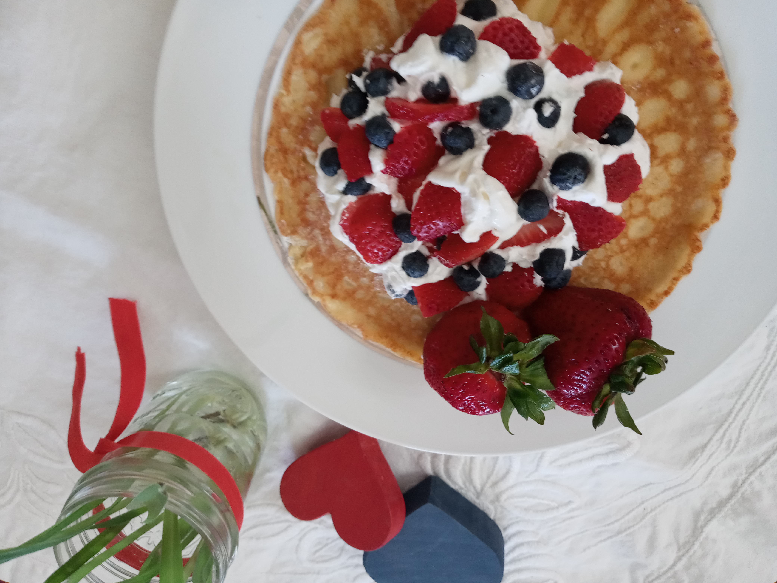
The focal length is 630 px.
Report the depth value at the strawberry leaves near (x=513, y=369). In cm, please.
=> Around 22.4 cm.
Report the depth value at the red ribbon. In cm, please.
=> Around 26.8 cm.
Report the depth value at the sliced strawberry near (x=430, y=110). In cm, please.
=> Around 23.2 cm.
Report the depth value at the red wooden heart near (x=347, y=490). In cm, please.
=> Around 30.7 cm.
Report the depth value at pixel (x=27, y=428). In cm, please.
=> Around 30.6 cm.
